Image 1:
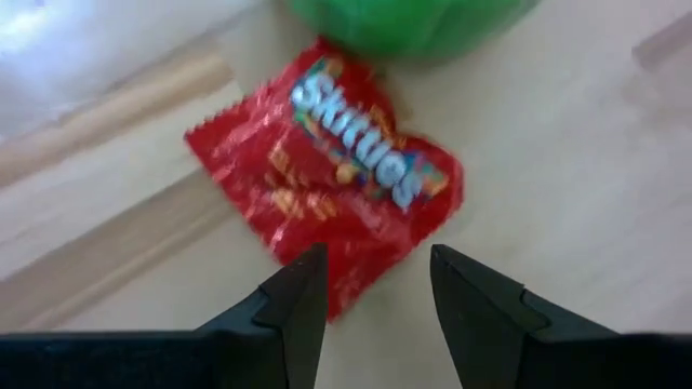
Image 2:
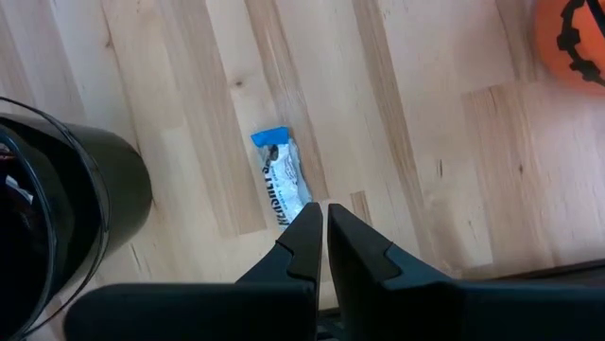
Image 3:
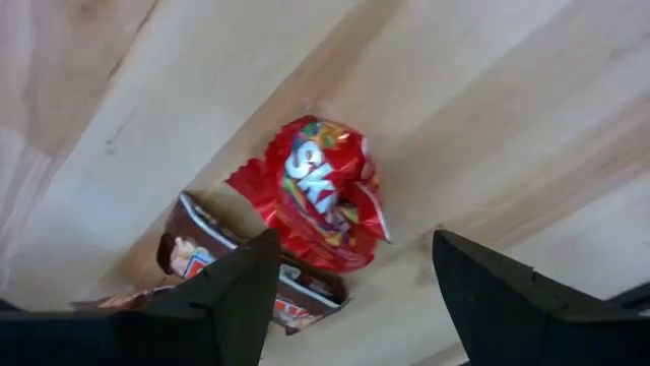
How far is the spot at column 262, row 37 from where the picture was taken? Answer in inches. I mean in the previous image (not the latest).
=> 9.6
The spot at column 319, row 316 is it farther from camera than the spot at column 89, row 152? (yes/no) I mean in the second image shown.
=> yes
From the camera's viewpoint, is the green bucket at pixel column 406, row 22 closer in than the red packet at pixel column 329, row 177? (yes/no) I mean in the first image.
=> yes
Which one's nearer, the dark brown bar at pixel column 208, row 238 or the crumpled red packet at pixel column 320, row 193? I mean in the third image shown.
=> crumpled red packet
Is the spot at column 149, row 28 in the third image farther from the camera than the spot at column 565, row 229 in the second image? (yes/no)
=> no
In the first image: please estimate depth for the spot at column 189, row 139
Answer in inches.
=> 5.0
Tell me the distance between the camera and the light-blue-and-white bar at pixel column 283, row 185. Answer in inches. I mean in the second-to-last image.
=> 9.5
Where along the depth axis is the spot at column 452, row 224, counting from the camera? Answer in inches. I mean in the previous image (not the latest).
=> 9.7
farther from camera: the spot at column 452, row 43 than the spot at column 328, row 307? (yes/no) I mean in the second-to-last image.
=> no
